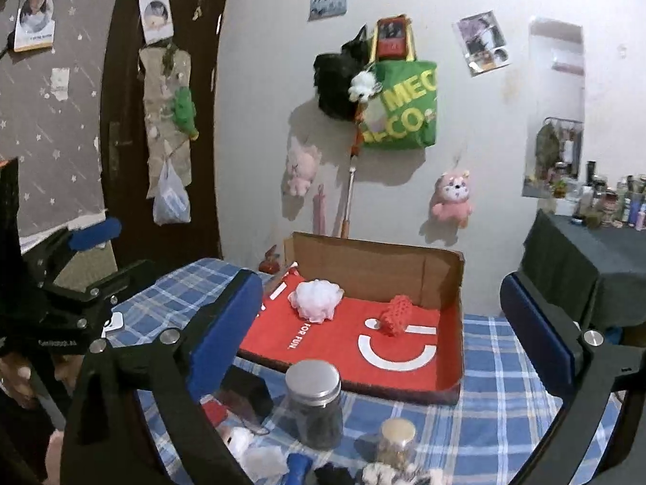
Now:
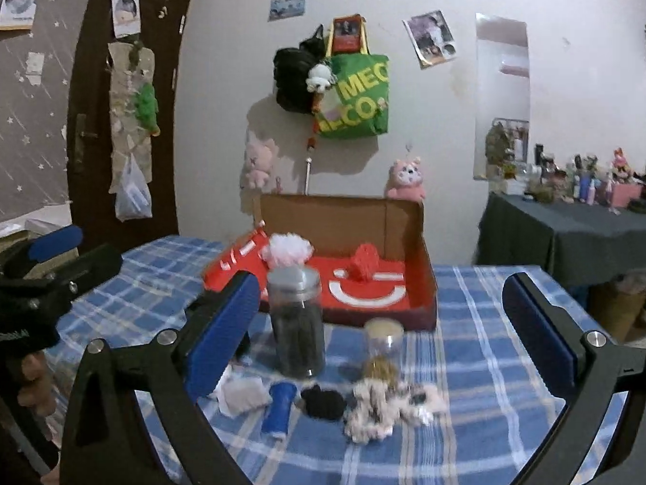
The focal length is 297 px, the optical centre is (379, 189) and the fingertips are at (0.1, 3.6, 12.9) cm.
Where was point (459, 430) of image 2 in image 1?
out of view
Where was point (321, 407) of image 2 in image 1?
[332, 483]
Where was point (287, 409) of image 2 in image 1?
[301, 481]
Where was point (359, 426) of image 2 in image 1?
out of view
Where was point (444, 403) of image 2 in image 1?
out of view
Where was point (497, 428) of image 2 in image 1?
out of view
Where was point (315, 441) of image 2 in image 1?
out of view
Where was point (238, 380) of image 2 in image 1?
[259, 447]
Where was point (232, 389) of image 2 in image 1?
[253, 456]
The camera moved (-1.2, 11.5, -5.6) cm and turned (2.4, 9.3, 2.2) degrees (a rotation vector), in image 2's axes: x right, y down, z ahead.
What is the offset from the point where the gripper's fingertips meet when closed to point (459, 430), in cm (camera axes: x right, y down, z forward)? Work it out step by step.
Match in image 1: out of view, so can't triangulate
Estimated depth ≈ 20.6 cm
Right of the camera ≈ 7.6 cm
Down from the camera ≈ 23.0 cm
From the fingertips = (right, down, depth) − fingertips = (7.6, 23.0, 20.6) − (0.1, 3.6, 12.9) = (7.5, 19.4, 7.7) cm
Between the fingers? no
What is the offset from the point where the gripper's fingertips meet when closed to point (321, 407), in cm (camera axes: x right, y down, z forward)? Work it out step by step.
Match in image 1: (332, 483)
Lens distortion: too large to triangulate
Estimated depth ≈ 22.1 cm
Right of the camera ≈ -5.5 cm
Down from the camera ≈ 20.7 cm
From the fingertips = (right, down, depth) − fingertips = (-5.5, 20.7, 22.1) − (0.1, 3.6, 12.9) = (-5.6, 17.1, 9.2) cm
Between the fingers? no
